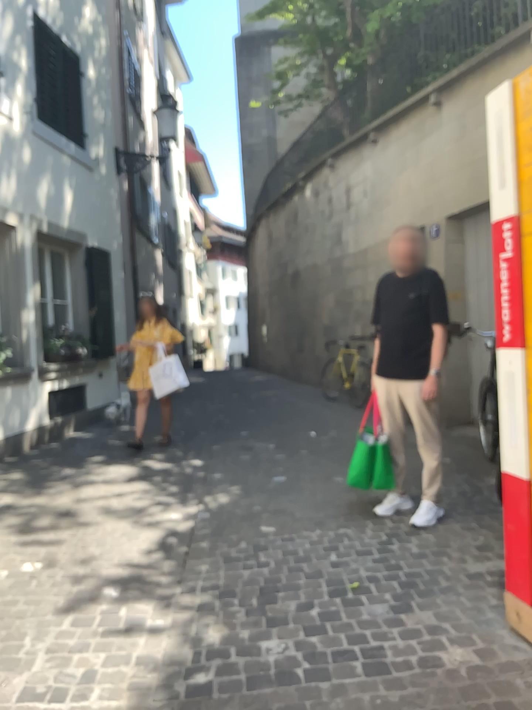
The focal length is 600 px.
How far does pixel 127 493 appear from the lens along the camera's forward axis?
483cm

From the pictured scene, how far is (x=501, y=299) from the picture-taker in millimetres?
2316

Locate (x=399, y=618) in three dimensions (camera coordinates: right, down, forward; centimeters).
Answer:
(57, 114, 259)

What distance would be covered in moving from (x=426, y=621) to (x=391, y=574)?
0.48 m

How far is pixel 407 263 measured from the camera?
3.79m

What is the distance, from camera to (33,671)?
2.32m

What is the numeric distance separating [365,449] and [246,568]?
1.31 metres

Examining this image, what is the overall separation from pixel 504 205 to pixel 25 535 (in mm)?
3391

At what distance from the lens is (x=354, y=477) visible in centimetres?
408

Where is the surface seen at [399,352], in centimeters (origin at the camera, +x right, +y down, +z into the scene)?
(82, 0, 375)

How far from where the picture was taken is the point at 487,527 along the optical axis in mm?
3605

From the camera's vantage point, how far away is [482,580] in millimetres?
2881

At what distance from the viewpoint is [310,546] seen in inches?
137

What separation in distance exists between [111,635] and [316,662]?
91cm

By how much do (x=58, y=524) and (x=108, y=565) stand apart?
889 mm

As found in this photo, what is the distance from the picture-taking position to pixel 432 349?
12.3 feet

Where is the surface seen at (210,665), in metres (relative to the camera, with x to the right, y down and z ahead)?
(-0.22, 1.21, 2.34)
